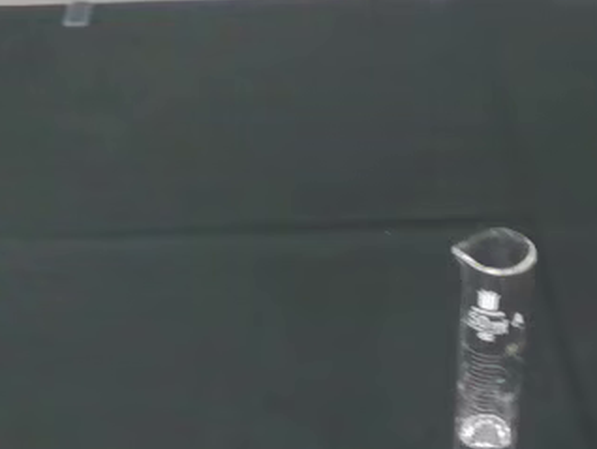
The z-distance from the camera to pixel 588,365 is 0.654 m.
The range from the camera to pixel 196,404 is 0.649 m.
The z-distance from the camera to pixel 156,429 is 0.636 m.
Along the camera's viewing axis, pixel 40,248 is 0.772 m out.
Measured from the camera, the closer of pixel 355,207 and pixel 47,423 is pixel 47,423.
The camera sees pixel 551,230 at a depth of 0.760 m.
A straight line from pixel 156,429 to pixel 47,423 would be 0.060 m long.
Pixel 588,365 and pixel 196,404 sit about 0.227 m from each other.
